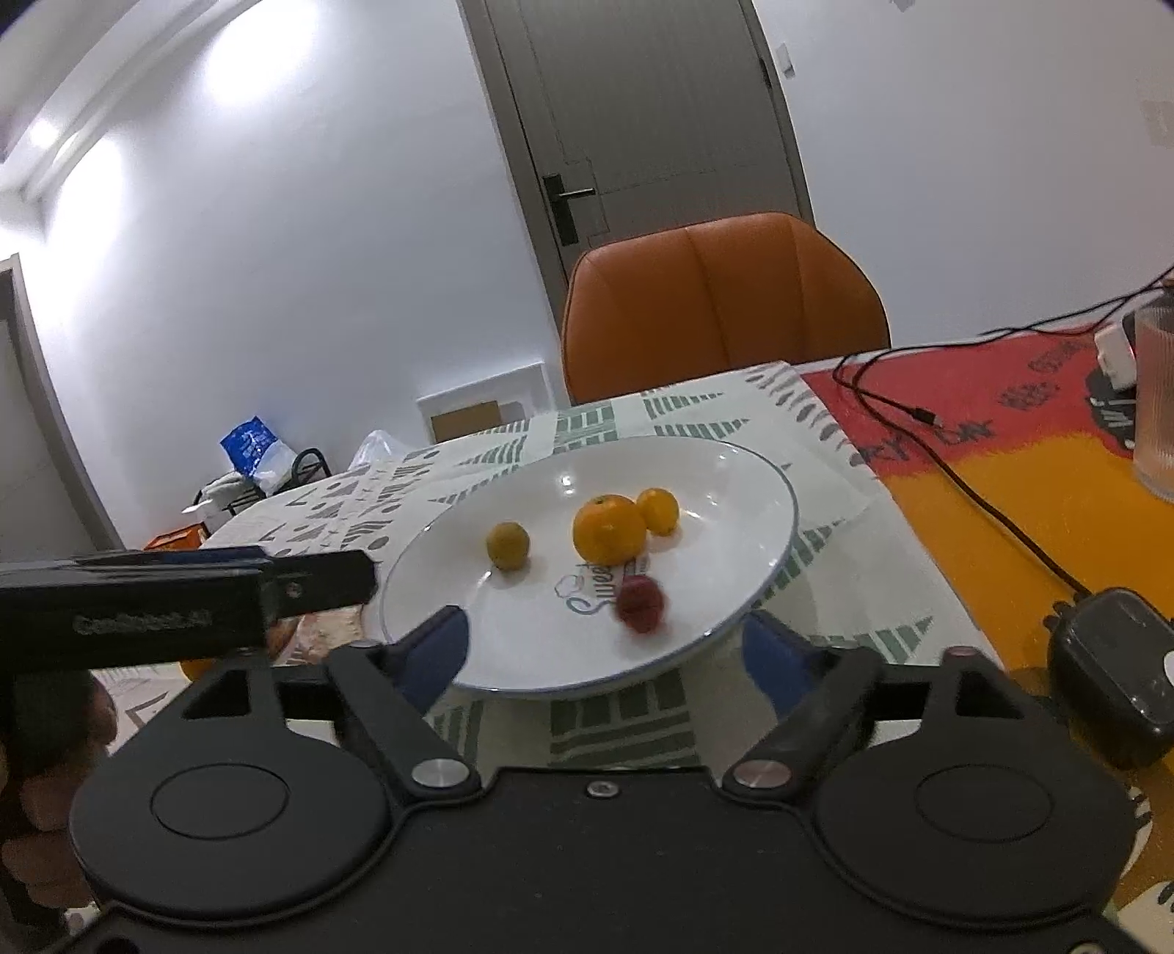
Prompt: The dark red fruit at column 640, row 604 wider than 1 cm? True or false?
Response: True

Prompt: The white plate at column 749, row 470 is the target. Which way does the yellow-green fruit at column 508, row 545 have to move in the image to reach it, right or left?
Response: Right

